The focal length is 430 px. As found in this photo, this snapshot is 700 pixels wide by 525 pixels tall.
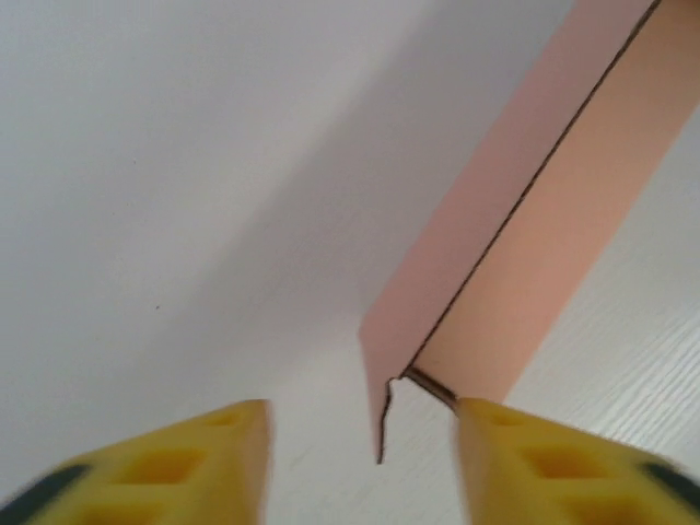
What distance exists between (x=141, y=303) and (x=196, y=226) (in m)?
0.055

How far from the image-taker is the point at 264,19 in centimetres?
26.4

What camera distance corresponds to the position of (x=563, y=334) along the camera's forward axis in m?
0.209

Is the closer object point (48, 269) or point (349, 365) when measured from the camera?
point (349, 365)

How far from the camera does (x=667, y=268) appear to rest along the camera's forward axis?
0.672 feet

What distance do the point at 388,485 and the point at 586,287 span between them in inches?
5.46

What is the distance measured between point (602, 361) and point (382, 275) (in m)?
0.114

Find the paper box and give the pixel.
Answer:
(547, 219)

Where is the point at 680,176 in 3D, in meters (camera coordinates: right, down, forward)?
(0.165, -0.042, 0.210)

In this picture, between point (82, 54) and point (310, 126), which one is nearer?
point (310, 126)

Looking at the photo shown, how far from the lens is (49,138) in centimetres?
27.3

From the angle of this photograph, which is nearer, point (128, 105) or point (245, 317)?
point (245, 317)

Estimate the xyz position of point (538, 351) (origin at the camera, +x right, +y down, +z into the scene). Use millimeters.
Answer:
(94, 44, 209)

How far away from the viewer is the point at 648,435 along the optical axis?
0.644ft

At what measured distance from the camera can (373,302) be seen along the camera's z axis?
0.230 metres

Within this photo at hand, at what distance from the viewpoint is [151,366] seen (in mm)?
243

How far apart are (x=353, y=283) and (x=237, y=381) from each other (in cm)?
8.3

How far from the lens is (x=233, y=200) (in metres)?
0.250
